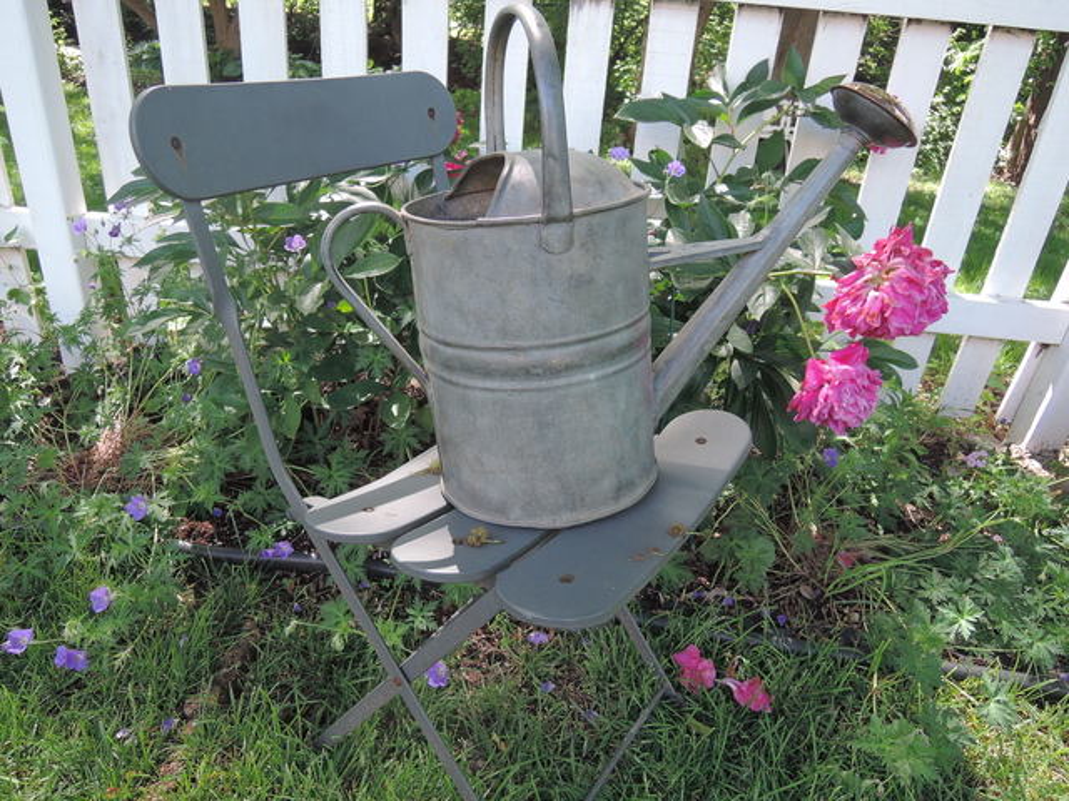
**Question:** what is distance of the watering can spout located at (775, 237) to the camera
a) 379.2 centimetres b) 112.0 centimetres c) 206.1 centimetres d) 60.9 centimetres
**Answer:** b)

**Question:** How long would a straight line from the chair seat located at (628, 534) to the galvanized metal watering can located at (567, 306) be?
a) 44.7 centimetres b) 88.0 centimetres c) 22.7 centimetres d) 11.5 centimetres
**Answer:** c)

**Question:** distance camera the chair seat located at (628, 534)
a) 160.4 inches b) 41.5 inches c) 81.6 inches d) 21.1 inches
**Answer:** b)

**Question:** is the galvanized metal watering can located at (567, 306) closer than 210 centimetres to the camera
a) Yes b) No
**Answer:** a)

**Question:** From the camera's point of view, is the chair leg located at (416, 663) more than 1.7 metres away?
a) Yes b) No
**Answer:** b)

